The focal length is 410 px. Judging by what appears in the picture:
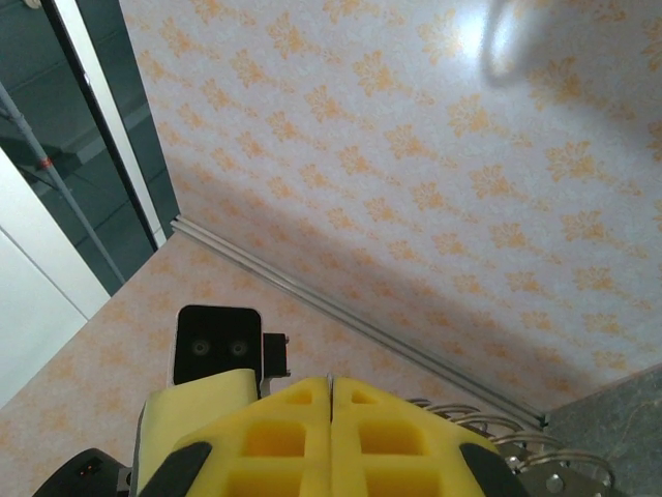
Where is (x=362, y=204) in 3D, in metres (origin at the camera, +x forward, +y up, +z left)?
(0.659, 0.066, -0.044)

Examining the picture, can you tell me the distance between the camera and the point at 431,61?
0.438 metres

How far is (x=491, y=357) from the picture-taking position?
0.795 m

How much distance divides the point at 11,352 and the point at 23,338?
8.5cm

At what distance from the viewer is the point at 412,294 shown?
2.536ft

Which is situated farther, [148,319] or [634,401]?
[148,319]

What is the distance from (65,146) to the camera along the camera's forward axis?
227.0cm

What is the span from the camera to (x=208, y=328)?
0.197m

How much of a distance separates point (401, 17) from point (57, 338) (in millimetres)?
2735

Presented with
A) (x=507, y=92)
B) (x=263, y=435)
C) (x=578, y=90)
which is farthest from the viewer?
(x=507, y=92)

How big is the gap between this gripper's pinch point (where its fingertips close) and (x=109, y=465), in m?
0.187

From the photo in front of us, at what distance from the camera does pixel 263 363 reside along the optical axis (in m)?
0.201

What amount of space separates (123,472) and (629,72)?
1.590 ft

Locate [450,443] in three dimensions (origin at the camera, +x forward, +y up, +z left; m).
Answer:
(0.063, -0.031, -0.018)

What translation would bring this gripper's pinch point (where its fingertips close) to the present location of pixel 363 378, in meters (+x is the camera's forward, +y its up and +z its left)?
(0.776, -0.251, -0.061)

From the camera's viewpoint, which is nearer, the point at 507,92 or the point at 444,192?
the point at 507,92

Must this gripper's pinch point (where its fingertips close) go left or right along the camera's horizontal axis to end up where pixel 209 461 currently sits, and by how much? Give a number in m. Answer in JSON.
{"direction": "left", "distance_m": 0.019}

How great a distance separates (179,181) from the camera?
893 mm

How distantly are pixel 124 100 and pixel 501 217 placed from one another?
2.849 metres

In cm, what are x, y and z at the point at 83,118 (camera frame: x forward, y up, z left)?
(238.7, 75.3, 150.1)

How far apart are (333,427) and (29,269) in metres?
2.457

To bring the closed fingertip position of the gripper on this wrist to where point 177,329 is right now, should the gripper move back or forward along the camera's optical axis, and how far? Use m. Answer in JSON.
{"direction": "forward", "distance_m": 0.098}

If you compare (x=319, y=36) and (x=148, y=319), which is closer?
(x=319, y=36)

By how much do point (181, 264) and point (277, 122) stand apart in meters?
0.500

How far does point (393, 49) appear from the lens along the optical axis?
449mm

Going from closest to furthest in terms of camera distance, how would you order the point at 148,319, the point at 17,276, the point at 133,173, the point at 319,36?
the point at 319,36 < the point at 148,319 < the point at 17,276 < the point at 133,173

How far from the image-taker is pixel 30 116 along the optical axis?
2311 mm
